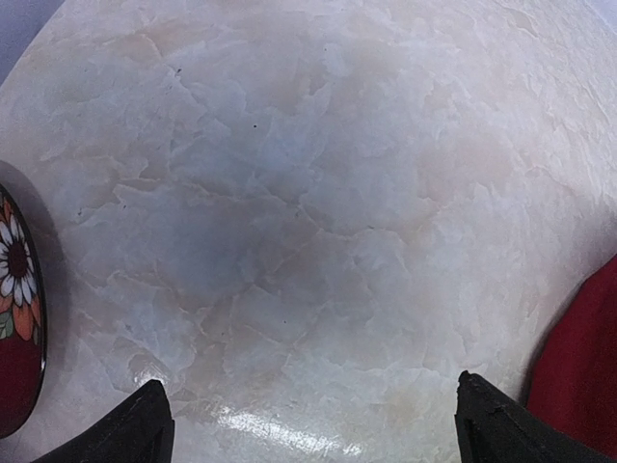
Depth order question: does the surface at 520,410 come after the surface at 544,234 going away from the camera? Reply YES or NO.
NO
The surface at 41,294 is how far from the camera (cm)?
12.5 cm
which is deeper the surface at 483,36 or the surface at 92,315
the surface at 483,36
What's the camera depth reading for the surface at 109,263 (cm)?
15.2 cm
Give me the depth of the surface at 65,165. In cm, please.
15.2 cm
